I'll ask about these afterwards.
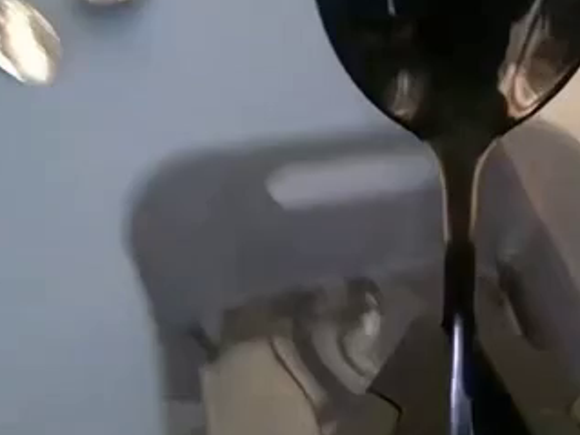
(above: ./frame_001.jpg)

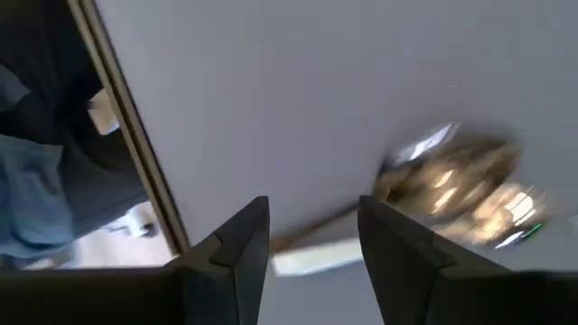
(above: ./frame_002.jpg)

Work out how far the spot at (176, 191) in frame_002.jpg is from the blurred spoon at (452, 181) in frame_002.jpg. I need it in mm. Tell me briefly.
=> Just about 195 mm.
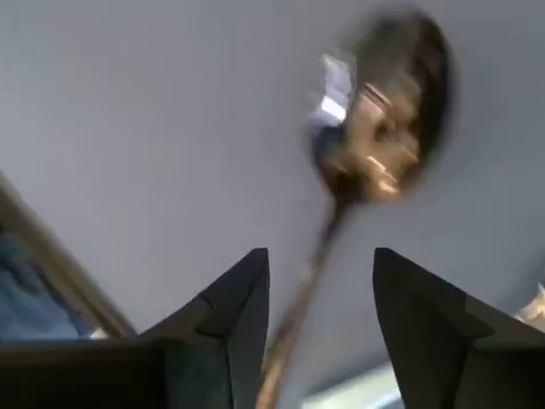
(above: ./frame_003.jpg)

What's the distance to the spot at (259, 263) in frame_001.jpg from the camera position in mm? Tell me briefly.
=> About 216 mm.
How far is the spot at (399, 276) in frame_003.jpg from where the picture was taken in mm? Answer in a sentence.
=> It's about 91 mm away.
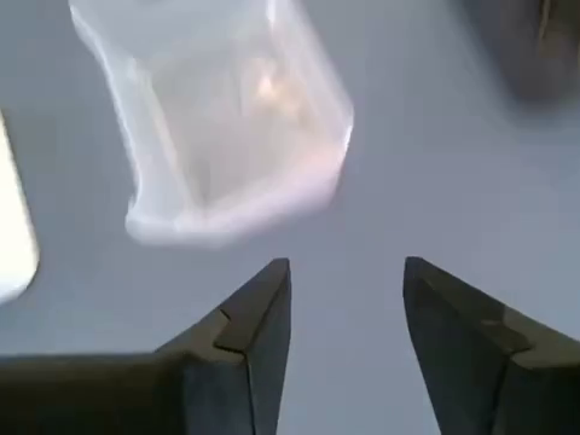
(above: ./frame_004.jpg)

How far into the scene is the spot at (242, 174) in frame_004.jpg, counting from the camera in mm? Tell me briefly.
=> Approximately 314 mm.
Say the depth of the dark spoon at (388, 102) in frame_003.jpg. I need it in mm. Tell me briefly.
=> Roughly 124 mm from the viewpoint.
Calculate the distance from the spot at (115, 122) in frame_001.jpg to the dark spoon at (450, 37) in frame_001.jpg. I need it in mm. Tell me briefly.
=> Around 221 mm.
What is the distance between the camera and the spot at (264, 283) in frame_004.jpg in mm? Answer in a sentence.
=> I'd estimate 89 mm.
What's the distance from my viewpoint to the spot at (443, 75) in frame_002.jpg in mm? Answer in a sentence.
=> That's 156 mm.
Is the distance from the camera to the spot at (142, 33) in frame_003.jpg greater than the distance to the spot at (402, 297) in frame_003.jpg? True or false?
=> true
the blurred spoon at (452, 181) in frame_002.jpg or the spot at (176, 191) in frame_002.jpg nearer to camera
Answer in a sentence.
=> Pretty sure it's the blurred spoon at (452, 181) in frame_002.jpg.
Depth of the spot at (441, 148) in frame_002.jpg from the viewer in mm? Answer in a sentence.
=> That's 163 mm.
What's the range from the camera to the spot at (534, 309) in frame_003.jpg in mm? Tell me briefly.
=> Close to 136 mm.
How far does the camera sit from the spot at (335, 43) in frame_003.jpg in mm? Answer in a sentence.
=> It's about 131 mm away.
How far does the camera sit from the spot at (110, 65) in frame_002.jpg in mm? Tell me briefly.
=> 229 mm from the camera.
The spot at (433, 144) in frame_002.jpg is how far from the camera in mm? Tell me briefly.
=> 164 mm, roughly.
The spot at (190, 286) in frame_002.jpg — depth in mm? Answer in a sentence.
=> That's 41 mm.
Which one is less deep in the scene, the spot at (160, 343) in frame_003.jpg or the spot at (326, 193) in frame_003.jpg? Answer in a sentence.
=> It's the spot at (160, 343) in frame_003.jpg.
